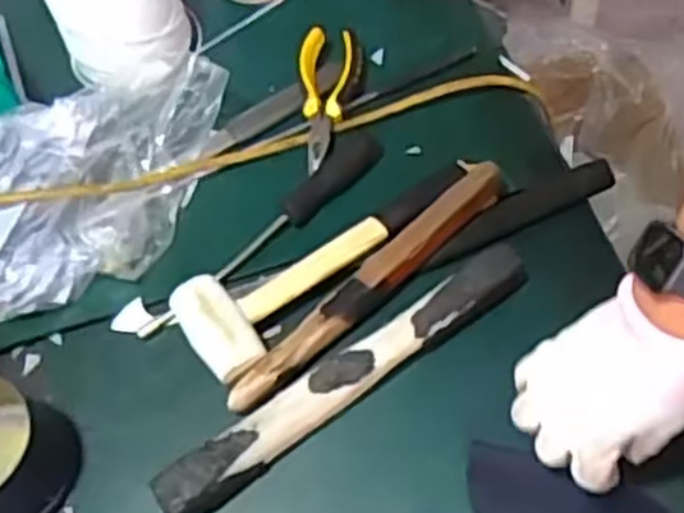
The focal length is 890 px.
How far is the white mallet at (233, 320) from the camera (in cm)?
68.9
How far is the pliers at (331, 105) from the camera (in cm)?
77.1
